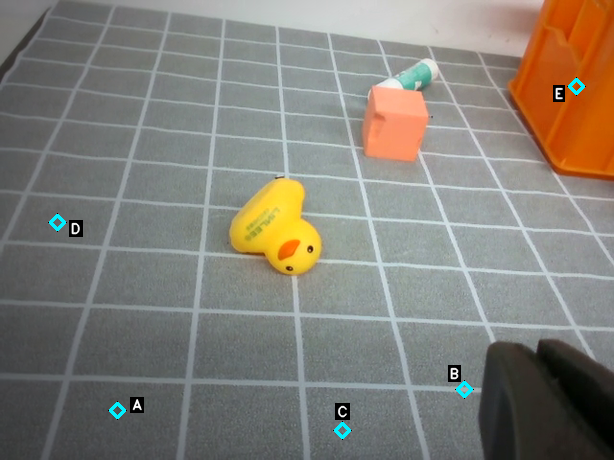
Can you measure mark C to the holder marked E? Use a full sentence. As the crow flies, mark C to the holder marked E is 0.300 meters.
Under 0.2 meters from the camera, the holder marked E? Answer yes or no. no
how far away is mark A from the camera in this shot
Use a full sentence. In camera coordinates, mark A has a depth of 0.237 meters.
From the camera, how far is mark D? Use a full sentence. As far as I can tell, mark D is 0.318 meters from the camera.
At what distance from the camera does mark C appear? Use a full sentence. Relative to the camera, mark C sits at a depth of 0.243 meters.
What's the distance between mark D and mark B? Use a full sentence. A string stretched from mark D to mark B would measure 0.230 meters.
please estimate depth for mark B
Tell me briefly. Measured from the camera, mark B is 0.267 meters away.
